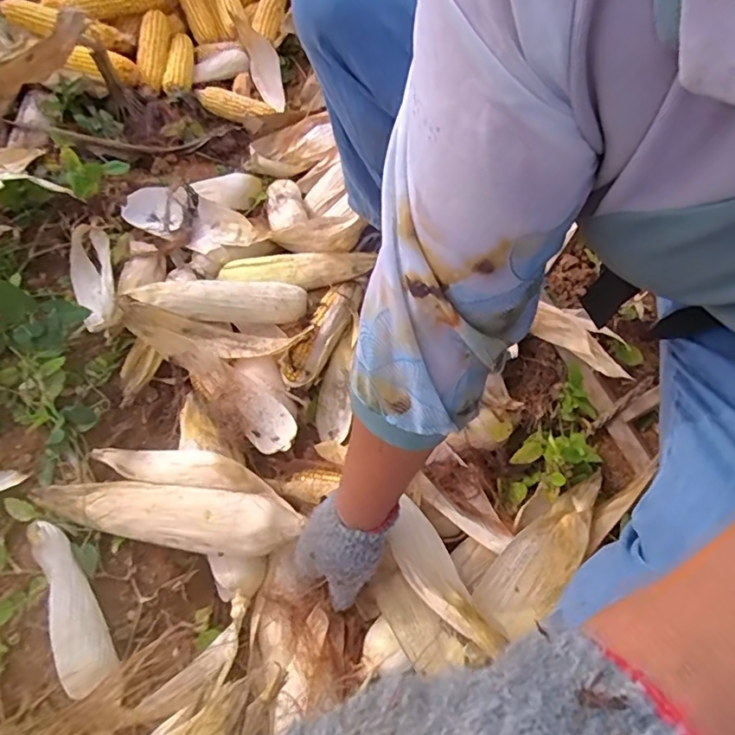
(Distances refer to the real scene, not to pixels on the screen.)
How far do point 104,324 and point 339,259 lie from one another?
31.2 centimetres

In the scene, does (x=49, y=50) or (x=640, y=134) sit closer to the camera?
(x=640, y=134)

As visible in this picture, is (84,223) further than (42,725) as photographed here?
Yes

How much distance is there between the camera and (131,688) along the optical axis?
21.45 inches

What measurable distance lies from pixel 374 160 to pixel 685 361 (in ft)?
1.139

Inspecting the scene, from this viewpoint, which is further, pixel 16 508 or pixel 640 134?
pixel 16 508

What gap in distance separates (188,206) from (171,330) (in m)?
0.228

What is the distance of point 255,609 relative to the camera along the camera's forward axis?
1.917 ft

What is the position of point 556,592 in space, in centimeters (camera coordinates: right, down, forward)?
(19.1, 22.5, 54.2)

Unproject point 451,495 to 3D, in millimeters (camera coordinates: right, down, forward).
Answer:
(100, 147, 629)

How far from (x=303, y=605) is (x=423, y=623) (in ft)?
0.400

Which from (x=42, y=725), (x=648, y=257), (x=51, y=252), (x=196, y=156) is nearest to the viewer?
(x=648, y=257)

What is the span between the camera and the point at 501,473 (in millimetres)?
686

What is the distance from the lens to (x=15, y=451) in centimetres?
66.4

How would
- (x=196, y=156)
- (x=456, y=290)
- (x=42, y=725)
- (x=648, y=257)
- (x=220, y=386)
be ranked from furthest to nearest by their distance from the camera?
(x=196, y=156) > (x=220, y=386) > (x=42, y=725) > (x=456, y=290) > (x=648, y=257)

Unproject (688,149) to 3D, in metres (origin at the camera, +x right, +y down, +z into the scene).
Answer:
(0.119, -0.081, 0.189)

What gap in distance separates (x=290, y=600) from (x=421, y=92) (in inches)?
19.88

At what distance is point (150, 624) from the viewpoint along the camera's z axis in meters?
0.573

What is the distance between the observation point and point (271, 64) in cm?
102.0

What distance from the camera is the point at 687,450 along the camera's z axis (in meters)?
0.298

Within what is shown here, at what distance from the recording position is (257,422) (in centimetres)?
68.6

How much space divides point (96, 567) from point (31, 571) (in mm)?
66

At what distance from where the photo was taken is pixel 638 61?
168 millimetres
